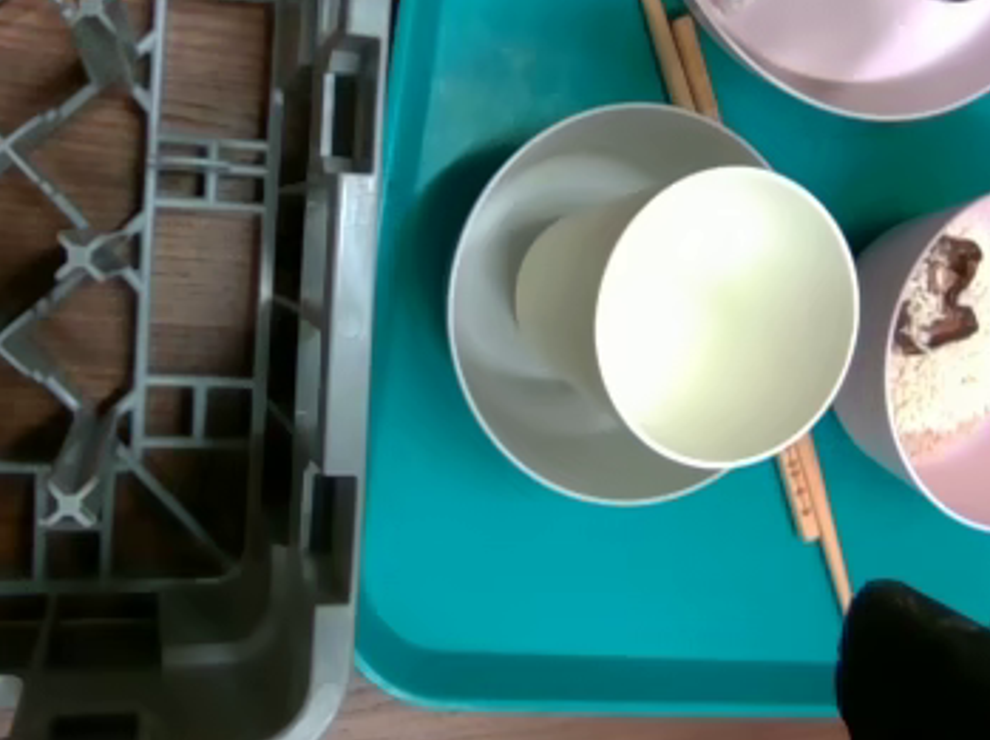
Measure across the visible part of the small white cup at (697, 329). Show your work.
Actual span: about 7.4 cm
Endpoints: (653, 194), (742, 463)
Apparent span = sqrt((742 - 653)^2 + (463 - 194)^2) = 283 px
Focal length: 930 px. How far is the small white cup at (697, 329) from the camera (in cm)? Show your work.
Depth = focal length * actual span / apparent span = 930 * 7.4 / 283 = 24.3 cm
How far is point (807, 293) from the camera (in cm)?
24.2
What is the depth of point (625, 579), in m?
0.331
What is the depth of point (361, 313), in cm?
19.8
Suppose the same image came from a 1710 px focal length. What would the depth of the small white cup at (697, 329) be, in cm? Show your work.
Depth = focal length * actual span / apparent span = 1710 * 7.4 / 283 = 44.7 cm
